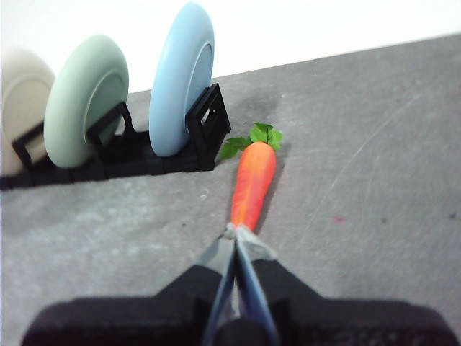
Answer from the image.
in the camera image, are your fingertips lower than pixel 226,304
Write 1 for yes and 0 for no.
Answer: 0.
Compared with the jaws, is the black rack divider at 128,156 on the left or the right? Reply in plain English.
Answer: Compared with the jaws, the black rack divider at 128,156 is off to the left.
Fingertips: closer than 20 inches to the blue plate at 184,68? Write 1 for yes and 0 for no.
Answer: 1
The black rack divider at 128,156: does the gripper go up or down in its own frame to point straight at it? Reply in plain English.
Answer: In gripper coordinates, the vertical direction toward the black rack divider at 128,156 is down.
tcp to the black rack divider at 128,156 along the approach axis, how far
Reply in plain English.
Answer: For the fingertips to be even with the black rack divider at 128,156, the arm must advance 0.355 meters.
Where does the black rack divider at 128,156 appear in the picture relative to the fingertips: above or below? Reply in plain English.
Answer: The black rack divider at 128,156 appears above the fingertips in the picture.
